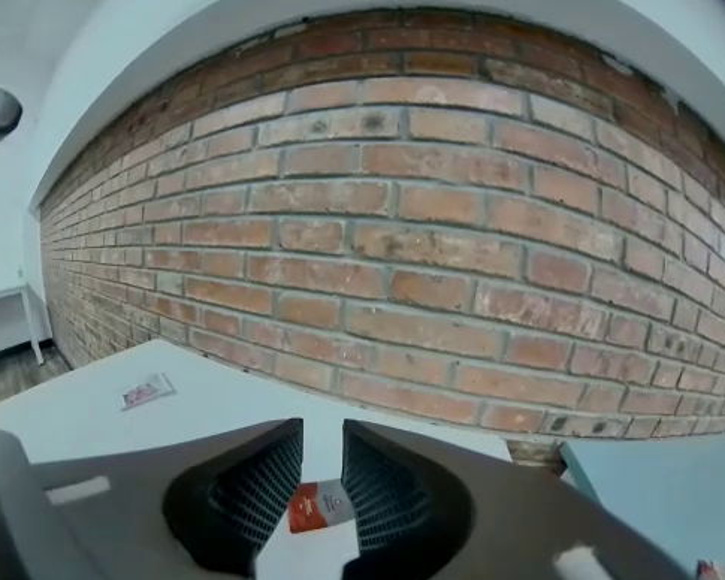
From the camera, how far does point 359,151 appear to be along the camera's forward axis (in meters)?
0.306

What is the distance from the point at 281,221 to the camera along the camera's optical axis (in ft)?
1.113

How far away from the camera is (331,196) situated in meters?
0.321

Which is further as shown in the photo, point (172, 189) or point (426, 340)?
point (172, 189)

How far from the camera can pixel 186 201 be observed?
1.219ft

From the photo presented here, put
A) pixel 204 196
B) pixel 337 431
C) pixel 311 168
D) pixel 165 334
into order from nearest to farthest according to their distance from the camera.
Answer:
1. pixel 337 431
2. pixel 311 168
3. pixel 204 196
4. pixel 165 334

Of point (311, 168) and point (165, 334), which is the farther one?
point (165, 334)

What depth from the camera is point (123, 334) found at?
489 mm

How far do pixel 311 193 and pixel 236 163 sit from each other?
16.6 centimetres

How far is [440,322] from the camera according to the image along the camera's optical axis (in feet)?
1.030

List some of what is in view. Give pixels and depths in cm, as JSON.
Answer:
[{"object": "pale packet", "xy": [145, 390], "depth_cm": 24.1}]

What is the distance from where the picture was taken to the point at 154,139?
373mm

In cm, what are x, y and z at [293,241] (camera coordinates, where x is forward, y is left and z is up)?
(33.9, 10.5, 7.8)

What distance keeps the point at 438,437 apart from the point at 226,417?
1.074 ft

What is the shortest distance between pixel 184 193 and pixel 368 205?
1.269ft

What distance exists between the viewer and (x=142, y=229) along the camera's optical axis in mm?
410

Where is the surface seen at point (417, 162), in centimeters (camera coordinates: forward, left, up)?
(29.5, -7.9, 17.5)

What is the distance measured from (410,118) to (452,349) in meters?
0.331
